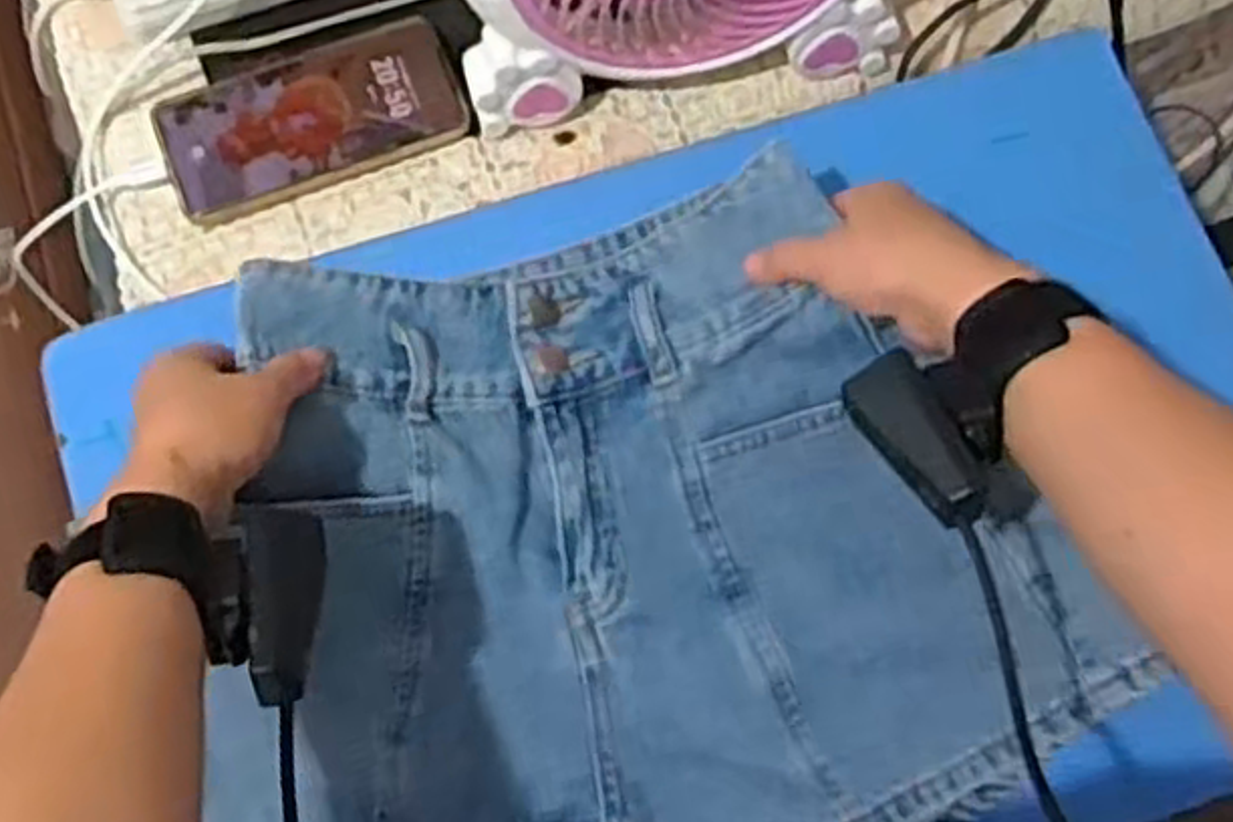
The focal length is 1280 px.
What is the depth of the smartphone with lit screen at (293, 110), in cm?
69.1
